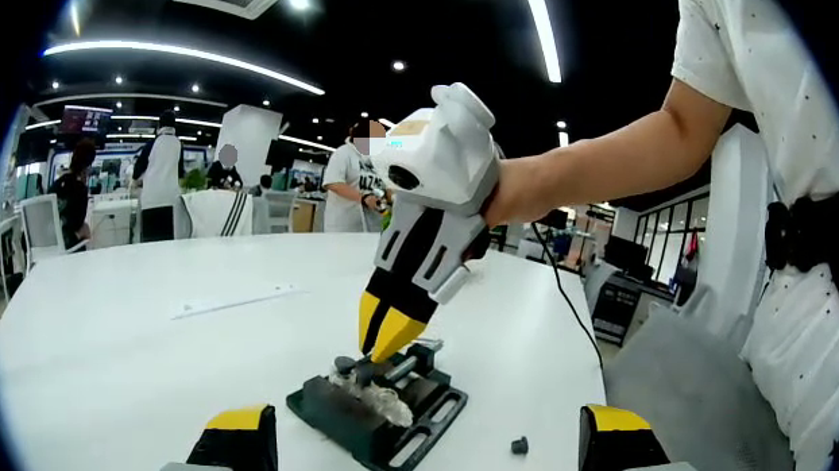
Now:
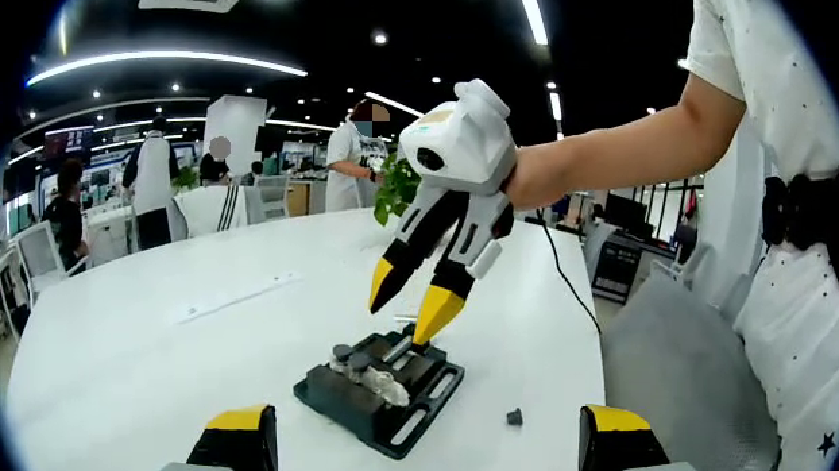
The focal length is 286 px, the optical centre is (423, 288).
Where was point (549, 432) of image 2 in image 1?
[554, 461]
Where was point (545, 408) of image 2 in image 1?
[548, 435]
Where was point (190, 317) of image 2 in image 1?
[187, 314]
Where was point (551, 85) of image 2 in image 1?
[560, 124]
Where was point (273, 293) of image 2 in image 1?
[272, 302]
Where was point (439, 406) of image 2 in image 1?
[440, 431]
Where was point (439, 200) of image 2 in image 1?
moved
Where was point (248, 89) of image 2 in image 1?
[265, 101]
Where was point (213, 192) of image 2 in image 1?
[221, 196]
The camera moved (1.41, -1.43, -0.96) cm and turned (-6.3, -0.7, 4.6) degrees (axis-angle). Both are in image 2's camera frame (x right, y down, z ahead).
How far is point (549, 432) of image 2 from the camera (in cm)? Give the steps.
Match in image 1: (554, 461)
Lens distortion: too large to triangulate
Depth ≈ 25.0 cm
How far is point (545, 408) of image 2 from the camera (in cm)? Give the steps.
Match in image 1: (548, 435)
Lens distortion: too large to triangulate
Depth ≈ 28.6 cm
